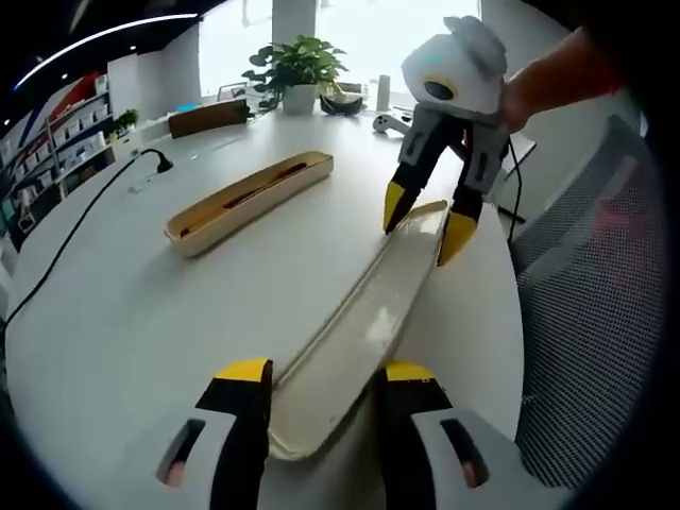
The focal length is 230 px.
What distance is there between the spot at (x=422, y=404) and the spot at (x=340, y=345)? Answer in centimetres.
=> ~5.9 cm
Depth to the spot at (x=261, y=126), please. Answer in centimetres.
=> ~57.2 cm
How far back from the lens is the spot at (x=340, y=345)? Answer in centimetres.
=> ~11.8 cm
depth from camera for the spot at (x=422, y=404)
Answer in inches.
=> ~2.7 in
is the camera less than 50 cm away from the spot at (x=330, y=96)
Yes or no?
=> no
